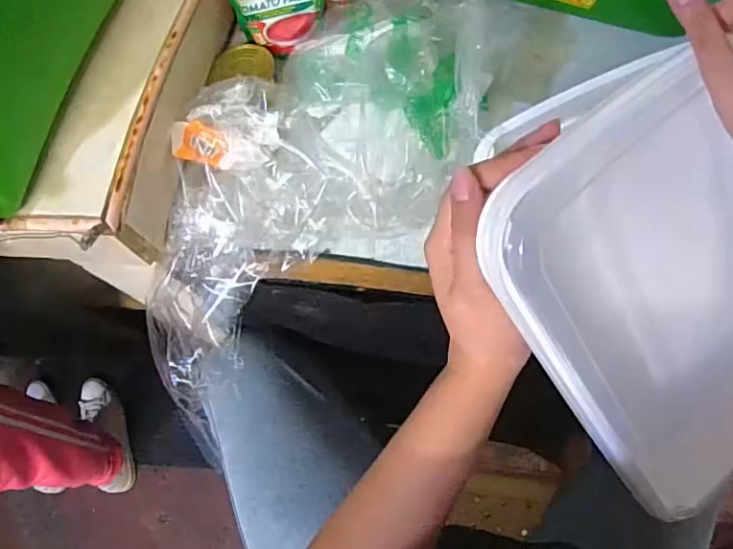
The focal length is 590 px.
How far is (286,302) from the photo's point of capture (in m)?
0.598

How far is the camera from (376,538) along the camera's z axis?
0.334m

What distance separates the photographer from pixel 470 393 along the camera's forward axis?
332mm

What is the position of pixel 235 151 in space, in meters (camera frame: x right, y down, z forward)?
(-0.119, -0.112, 0.513)

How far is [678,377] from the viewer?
39.4 cm

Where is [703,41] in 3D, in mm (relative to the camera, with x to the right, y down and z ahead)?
(167, -134, 259)

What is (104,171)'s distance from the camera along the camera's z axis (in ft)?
1.419

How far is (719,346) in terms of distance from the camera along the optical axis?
1.308 feet

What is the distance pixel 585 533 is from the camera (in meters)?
0.552

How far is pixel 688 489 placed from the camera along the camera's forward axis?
413 mm

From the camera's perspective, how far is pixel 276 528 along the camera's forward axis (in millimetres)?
520
